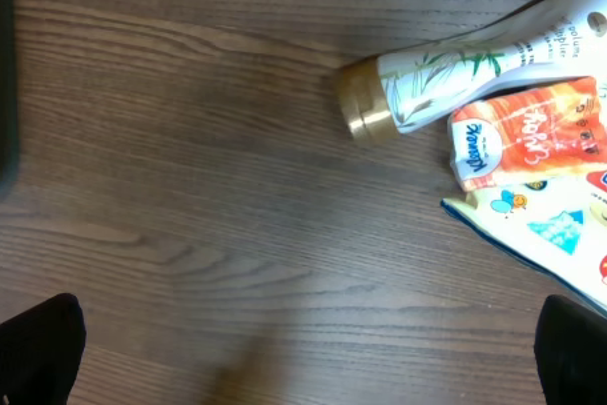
the packet located at column 530, row 136 real width = 49mm.
